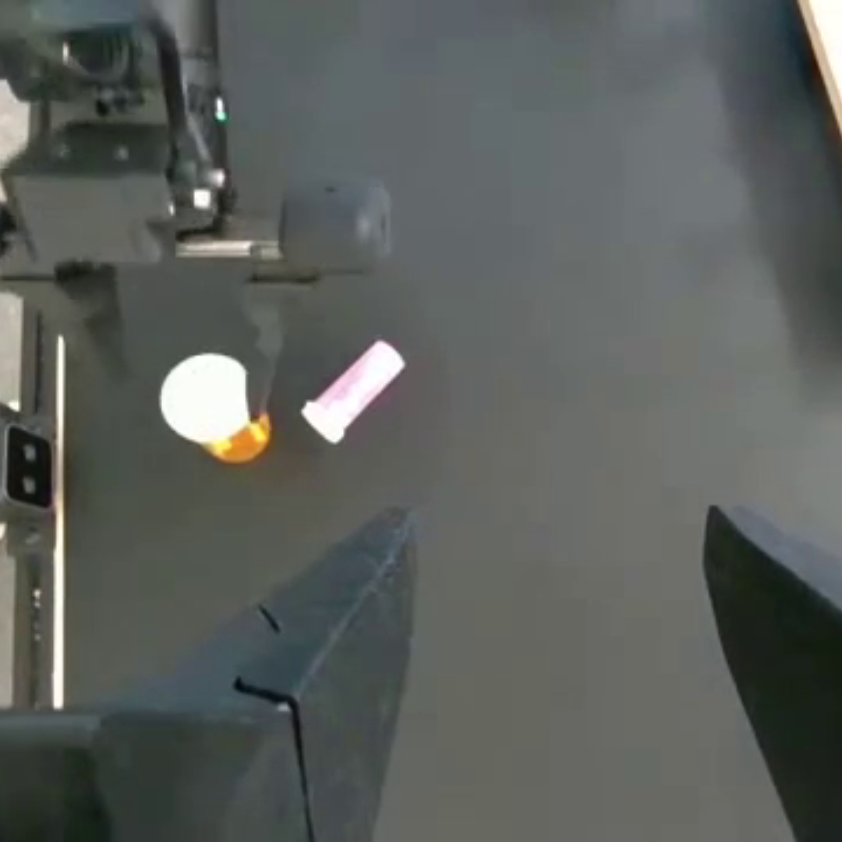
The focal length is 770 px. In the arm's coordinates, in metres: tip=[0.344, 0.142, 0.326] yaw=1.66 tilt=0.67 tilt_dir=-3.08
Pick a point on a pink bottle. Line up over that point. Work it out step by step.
Pink bottle: at (352, 391)
Where the gripper would land: (510, 629)
Gap right in the picture ≈ -0.093 m
Gap up in the picture ≈ 0.131 m
Picture right, in the arm's axes = (cos(yaw), sin(yaw)) = (cos(1.66), sin(1.66)) = (-0.089, 0.996)
Picture up, in the arm's axes = (-sin(yaw), cos(yaw)) = (-0.996, -0.089)
Move = gap right × picture right + gap up × picture up = -0.093 × (-0.089, 0.996) + 0.131 × (-0.996, -0.089) = (-0.122, -0.104) m
Goal = tip + move = (0.344, 0.142) + (-0.122, -0.104) = (0.222, 0.038) m
Distance to move = √((-0.122)² + (-0.104)²) = 0.160 m
Lined up to begin with (within 0.02 m)? 0.160 ≥ 0.02, so no
